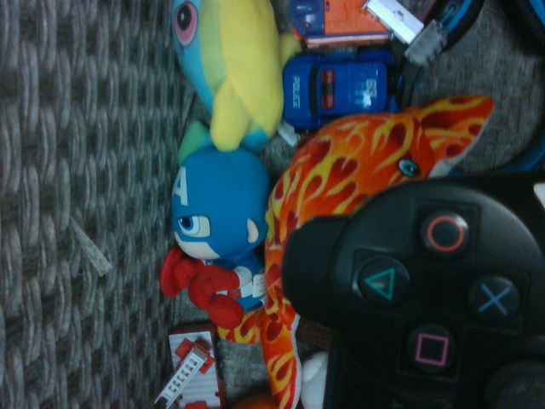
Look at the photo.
<question>Range to point [73, 101]? Answer in mm.</question>
<answer>~273 mm</answer>
<question>how far away is the yellow plush at pixel [238, 59] from the camera in this shot
Answer in mm.</question>
<answer>~357 mm</answer>
<question>I want to know how far point [102, 89] is from the camera. Answer in mm.</question>
<answer>~302 mm</answer>
<question>Tell me the distance between the camera and the blue hero doll at pixel [212, 230]. Answer in mm.</question>
<answer>~385 mm</answer>
